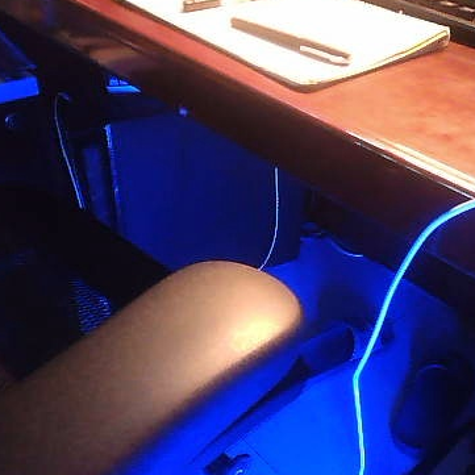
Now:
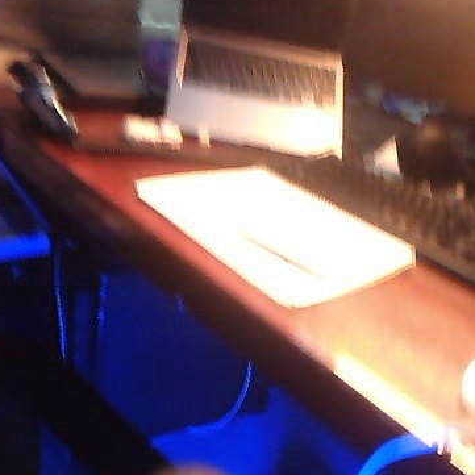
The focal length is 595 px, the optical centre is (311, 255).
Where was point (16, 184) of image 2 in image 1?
out of view
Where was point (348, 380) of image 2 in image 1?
[389, 152]
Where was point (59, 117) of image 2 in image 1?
out of view
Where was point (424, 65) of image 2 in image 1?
out of view
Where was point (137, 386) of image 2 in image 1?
[163, 243]
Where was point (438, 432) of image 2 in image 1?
out of view
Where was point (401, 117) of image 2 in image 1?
out of view
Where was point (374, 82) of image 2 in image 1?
out of view
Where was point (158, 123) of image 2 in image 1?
out of view
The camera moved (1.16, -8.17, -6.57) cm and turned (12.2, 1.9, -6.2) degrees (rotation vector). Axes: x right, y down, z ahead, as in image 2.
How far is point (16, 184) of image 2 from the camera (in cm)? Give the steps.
In image 1: out of view, so can't triangulate
Depth by eye ≈ 97.1 cm
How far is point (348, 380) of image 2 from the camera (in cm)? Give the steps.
In image 1: (389, 152)
Lens distortion: small
Without the rotation = (389, 152) rotated by (-12.2, -1.9, 6.2) degrees = (372, 287)
Parallax in y = 287 - 380 = -93 px
Pixels from centre = 287 - 255 = 32 px
Depth = (focal length × move down - pixels from centre × move ahead) / parallax = (595 × (-8.17) - 32 × (-6.57)) / (-93) = (-4861.15 - (-210.24)) / (-93) = -4650.91 / (-93) = 50.0 cm
